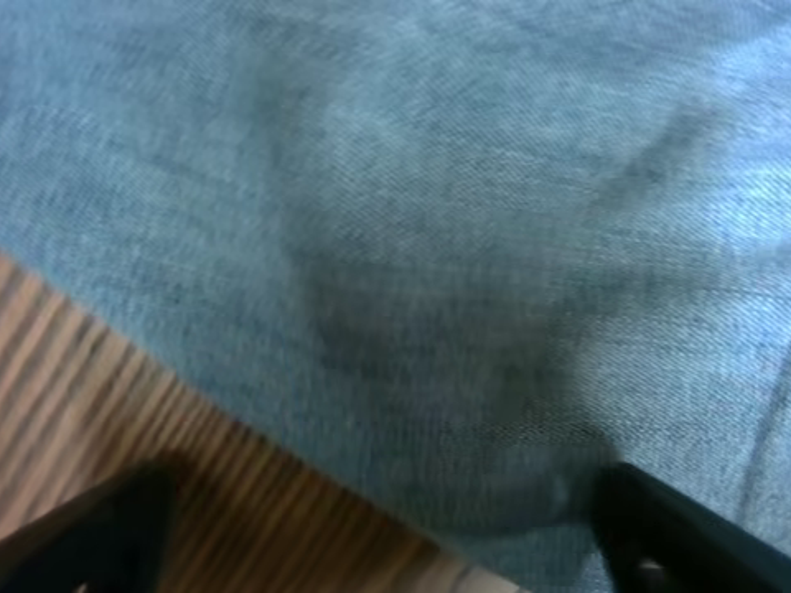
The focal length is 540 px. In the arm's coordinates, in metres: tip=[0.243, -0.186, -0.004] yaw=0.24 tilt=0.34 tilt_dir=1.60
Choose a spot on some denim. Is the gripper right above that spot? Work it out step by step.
Denim: at (498, 233)
Spot straight below the gripper: (379, 477)
Gap right in the image: about 0.021 m
Gap up in the image: about 0.045 m
Image right, in the arm's axes = (cos(yaw), sin(yaw)) = (cos(0.24), sin(0.24)) = (0.971, 0.238)
Image up, in the arm's axes = (-sin(yaw), cos(yaw)) = (-0.238, 0.971)
Move = gap right * image right + gap up * image up = 0.021 * (0.971, 0.238) + 0.045 * (-0.238, 0.971) = (0.010, 0.049) m
Goal = tip + move = (0.243, -0.186) + (0.010, 0.049) = (0.253, -0.137) m
Distance to move = sqrt(0.010^2 + 0.049^2) = 0.050 m
Lined up (within 0.02 m)? 0.050 >= 0.02, so no
